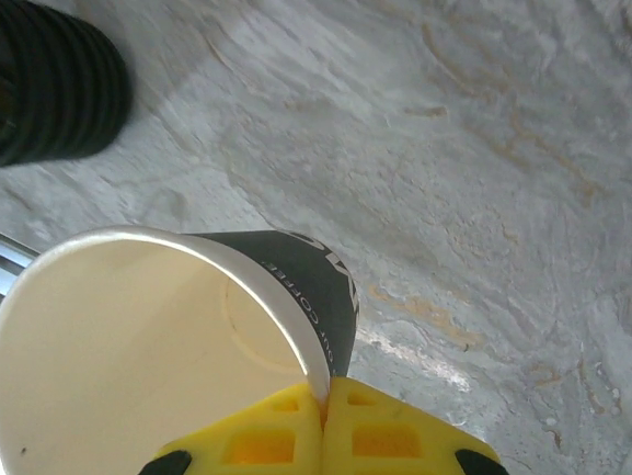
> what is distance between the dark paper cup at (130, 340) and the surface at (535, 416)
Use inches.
Close to 9.8 inches.
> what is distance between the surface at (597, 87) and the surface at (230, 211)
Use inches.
Close to 9.0 inches.
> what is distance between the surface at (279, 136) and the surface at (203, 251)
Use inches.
Close to 7.8 inches.
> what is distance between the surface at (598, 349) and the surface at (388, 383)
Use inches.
Close to 5.1 inches.
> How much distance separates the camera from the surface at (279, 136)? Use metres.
Roughly 0.274 metres from the viewpoint.
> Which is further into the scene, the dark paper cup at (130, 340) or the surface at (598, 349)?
I'd go with the surface at (598, 349).
